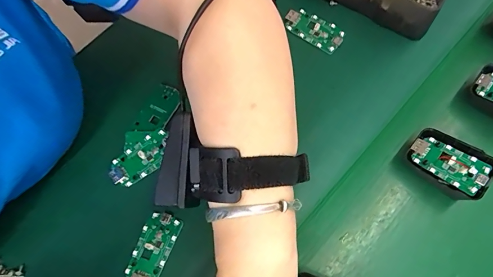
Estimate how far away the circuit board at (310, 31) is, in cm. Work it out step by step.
Endpoints: (286, 14), (340, 44)
Real size ≈ 6.6 cm
Size in the image = √((340 − 286)² + (44 − 14)²) = 62 px
Focal length ≈ 320 px
Distance = focal length × real size / size in the image = 320 × 6.6 / 62 = 34.1 cm
